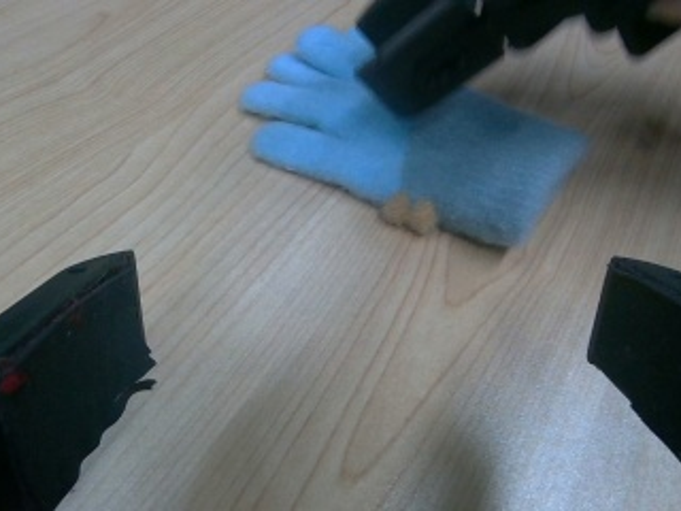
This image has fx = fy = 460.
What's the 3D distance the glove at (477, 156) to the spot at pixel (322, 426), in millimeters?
99 millimeters.
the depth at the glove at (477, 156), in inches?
6.1 inches.
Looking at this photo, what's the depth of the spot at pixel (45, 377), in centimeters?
6.1 centimeters.
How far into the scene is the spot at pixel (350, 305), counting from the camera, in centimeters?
14.0 centimeters.
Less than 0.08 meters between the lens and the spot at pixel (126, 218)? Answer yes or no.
No.
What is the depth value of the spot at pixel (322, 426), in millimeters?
118 millimeters.
